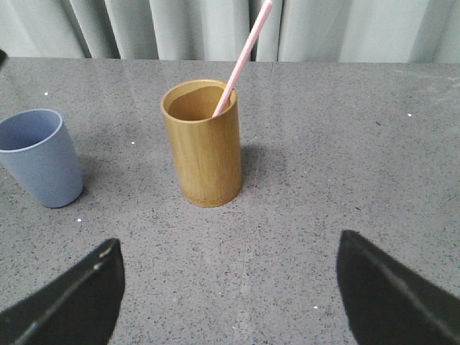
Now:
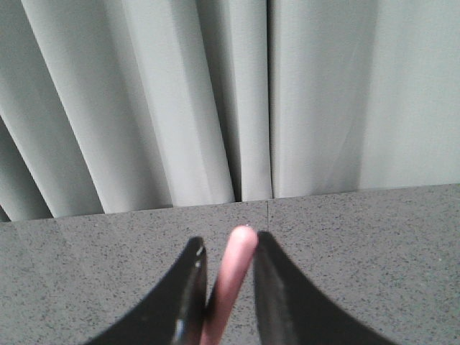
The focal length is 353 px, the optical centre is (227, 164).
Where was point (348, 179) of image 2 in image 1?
[330, 55]
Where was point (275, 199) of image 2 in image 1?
[278, 62]
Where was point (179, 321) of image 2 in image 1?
on the gripper
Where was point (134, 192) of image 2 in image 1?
[181, 47]
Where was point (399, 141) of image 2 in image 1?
[369, 29]
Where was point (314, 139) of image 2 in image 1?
[311, 19]
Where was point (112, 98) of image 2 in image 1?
out of view
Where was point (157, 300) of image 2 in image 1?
on the gripper
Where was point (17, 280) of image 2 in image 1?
[109, 88]
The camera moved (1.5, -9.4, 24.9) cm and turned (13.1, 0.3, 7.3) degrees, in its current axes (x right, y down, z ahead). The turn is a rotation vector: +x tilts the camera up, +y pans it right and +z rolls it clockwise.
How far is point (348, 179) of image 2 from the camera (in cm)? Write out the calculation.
Match in image 1: (330, 55)
Lens distortion: small
With the camera's turn undone = (330, 55) rotated by (-13.1, -0.3, -7.3) degrees = (314, 128)
Parallax in y = 128 - 179 = -51 px
Pixels from centre = 128 - 164 = -36 px
Depth = (focal length * move down - pixels from centre * move ahead) / parallax = (353 * (-9.4) - (-36) * 24.9) / (-51) = (-3318.2 - (-896.4)) / (-51) = -2421.8 / (-51) = 47.5 cm
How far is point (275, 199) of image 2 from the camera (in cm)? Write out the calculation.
Match in image 1: (278, 62)
Lens distortion: small
With the camera's turn undone = (278, 62) rotated by (-13.1, -0.3, -7.3) degrees = (266, 140)
Parallax in y = 140 - 199 = -59 px
Pixels from centre = 140 - 164 = -24 px
Depth = (focal length * move down - pixels from centre * move ahead) / parallax = (353 * (-9.4) - (-24) * 24.9) / (-59) = (-3318.2 - (-597.6)) / (-59) = -2720.6 / (-59) = 46.1 cm
